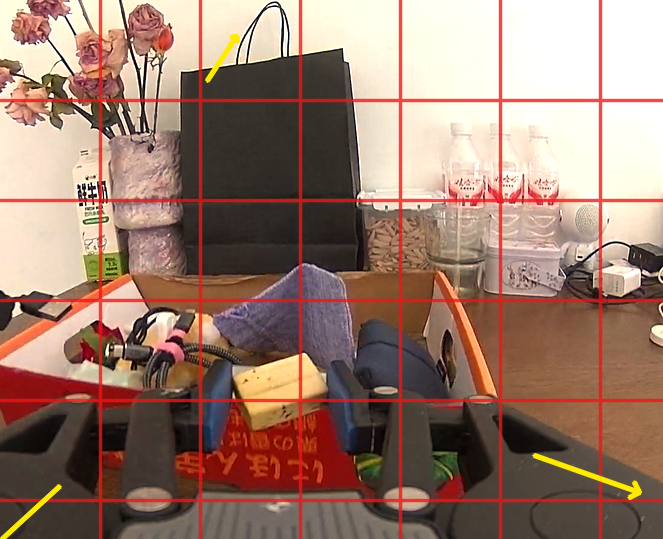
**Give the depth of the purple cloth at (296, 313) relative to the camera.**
~36.1 cm

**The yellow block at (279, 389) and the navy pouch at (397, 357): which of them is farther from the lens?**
the navy pouch

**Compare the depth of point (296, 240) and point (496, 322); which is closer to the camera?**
point (496, 322)

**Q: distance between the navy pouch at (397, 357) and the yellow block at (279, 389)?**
~15.9 cm

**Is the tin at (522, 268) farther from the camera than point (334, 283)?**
yes

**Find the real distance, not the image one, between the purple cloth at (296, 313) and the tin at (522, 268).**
~34.1 cm

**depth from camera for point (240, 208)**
~61.2 cm

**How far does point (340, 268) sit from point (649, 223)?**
~55.8 cm

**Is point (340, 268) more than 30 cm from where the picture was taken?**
yes

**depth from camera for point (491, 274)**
~56.2 cm

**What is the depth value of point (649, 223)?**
~62.3 cm

